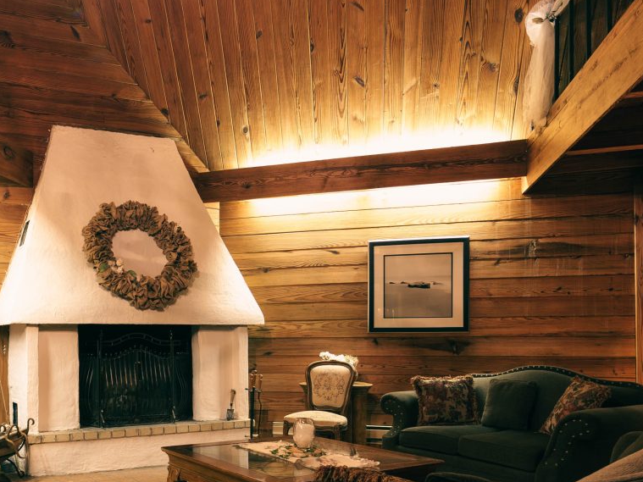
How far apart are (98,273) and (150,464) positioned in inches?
61.2

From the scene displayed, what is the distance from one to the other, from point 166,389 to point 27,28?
10.1 feet

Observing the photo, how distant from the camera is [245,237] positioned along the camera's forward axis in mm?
6244

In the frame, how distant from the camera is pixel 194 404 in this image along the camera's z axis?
17.0 feet

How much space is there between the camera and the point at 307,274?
6153mm

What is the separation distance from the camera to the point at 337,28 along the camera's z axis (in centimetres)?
542

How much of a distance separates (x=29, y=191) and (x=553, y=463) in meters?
4.06

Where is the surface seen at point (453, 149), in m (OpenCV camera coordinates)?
(0.97, -0.70, 6.05)

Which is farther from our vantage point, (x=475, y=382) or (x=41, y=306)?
(x=475, y=382)

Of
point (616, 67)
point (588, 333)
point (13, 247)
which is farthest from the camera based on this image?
point (588, 333)

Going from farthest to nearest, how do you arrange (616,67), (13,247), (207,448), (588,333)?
(588,333) → (13,247) → (616,67) → (207,448)

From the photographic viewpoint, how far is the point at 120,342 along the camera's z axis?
4.93 meters

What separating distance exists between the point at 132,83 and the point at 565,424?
4102 millimetres

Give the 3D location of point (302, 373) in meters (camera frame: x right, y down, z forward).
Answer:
(-0.20, 1.23, 6.00)

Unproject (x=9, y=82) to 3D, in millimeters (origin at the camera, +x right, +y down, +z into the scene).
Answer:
(-2416, -1252, 4795)

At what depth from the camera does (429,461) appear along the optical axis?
125 inches

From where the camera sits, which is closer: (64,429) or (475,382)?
(64,429)

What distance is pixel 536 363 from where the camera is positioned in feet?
19.2

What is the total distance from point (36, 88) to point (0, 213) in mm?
1025

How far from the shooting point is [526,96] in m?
5.83

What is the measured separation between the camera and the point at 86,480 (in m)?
4.08

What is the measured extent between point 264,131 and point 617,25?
9.37ft
